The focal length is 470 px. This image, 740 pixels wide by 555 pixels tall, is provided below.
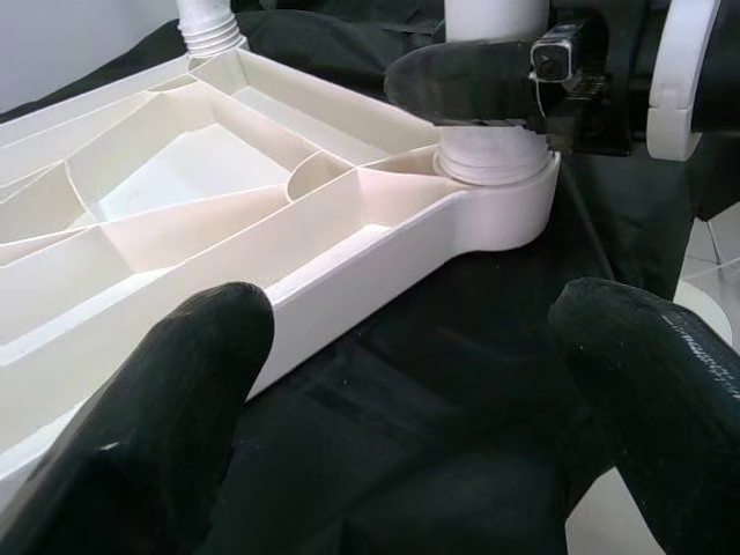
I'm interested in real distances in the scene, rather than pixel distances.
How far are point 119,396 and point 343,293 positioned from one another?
79mm

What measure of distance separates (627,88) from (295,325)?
0.322 ft

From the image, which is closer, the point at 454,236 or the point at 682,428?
the point at 682,428

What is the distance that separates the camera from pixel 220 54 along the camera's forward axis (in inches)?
10.70

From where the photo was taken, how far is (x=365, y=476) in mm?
117

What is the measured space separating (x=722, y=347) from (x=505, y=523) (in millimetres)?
68

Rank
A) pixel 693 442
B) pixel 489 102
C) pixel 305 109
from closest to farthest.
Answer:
pixel 693 442 < pixel 489 102 < pixel 305 109

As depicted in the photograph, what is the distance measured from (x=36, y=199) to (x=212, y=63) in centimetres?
12.8

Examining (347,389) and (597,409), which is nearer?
(597,409)

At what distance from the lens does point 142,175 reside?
23.0 centimetres

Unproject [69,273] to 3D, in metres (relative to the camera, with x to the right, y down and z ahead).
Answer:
(-0.102, -0.002, 0.158)

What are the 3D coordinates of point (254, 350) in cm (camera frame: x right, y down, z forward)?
(-2.3, 1.3, 8.9)

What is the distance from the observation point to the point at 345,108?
0.707 ft

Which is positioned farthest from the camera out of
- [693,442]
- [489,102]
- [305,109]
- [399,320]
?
[305,109]

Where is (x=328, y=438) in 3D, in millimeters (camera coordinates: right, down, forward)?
(-12, 42, 125)

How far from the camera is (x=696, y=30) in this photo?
0.308 feet

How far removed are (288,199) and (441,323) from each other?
0.062 m

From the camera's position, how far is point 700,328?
0.221 ft

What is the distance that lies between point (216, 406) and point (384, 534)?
6.2 centimetres

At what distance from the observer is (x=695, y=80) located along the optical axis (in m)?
0.096

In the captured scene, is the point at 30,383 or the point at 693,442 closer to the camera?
the point at 693,442

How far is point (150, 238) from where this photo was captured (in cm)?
16.3

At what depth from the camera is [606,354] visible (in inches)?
3.08
